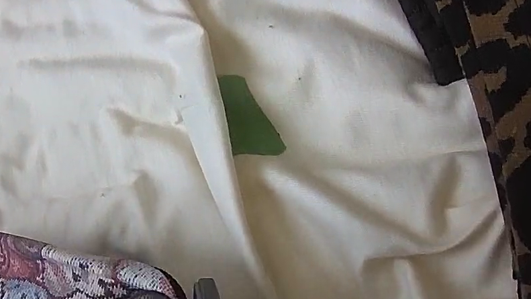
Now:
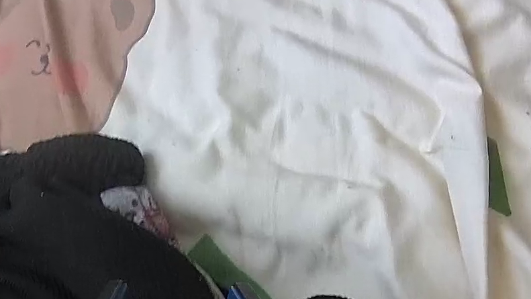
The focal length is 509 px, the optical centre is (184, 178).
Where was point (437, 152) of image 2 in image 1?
[181, 117]
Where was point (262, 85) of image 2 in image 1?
[19, 126]
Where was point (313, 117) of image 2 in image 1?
[63, 137]
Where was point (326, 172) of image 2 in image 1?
[87, 187]
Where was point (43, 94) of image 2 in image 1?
out of view
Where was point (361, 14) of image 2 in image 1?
[87, 10]
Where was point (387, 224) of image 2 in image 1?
[144, 219]
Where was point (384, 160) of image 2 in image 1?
[133, 150]
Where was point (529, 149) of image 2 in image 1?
[284, 66]
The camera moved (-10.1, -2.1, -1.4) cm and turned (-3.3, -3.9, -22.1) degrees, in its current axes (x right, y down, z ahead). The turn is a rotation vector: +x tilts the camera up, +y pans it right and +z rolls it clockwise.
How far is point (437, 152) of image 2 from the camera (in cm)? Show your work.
Match in image 1: (181, 117)
Lens distortion: too large to triangulate
Depth ≈ 22.9 cm
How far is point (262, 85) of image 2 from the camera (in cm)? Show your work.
Match in image 1: (19, 126)
Lens distortion: too large to triangulate
Depth ≈ 29.5 cm
